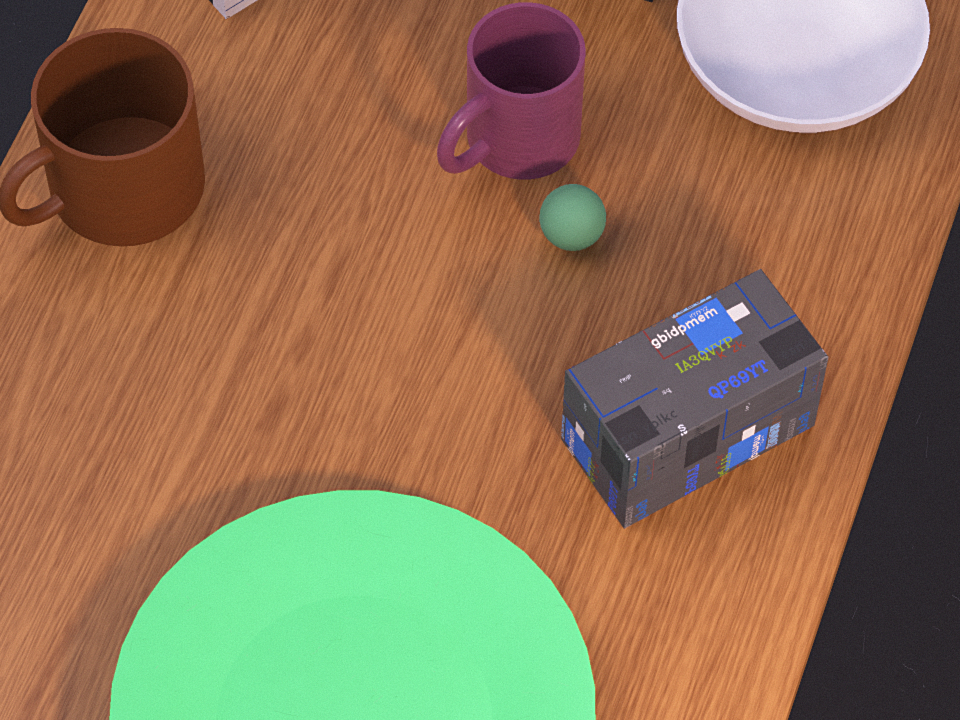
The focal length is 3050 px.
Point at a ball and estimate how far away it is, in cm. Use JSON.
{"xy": [572, 217], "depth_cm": 173.6}
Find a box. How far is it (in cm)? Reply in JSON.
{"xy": [692, 397], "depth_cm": 162.8}
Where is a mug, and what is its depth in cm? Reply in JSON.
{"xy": [113, 117], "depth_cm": 180.6}
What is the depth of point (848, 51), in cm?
183.5
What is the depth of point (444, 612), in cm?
164.3
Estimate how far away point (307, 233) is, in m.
1.772
